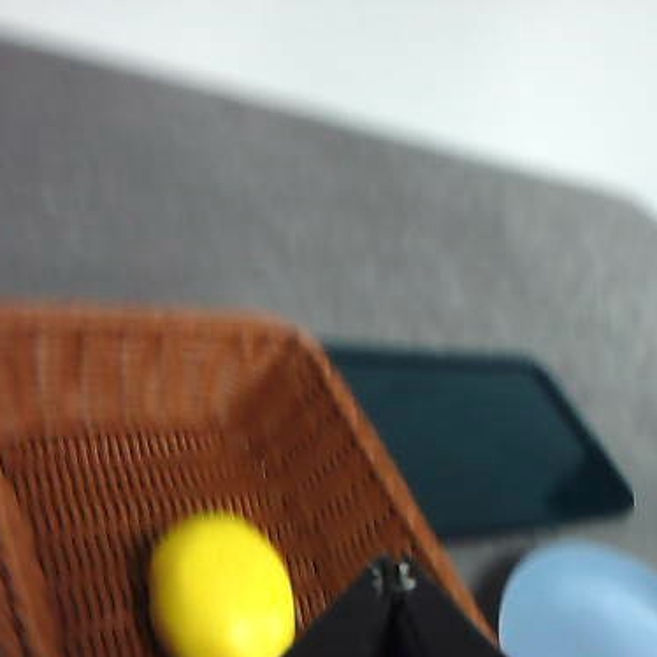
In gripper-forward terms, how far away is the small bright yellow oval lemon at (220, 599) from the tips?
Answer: 5.8 in.
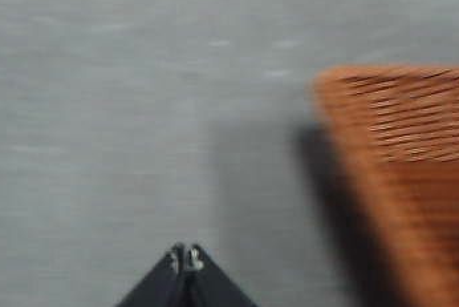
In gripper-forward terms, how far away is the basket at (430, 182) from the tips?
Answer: 9.0 in.
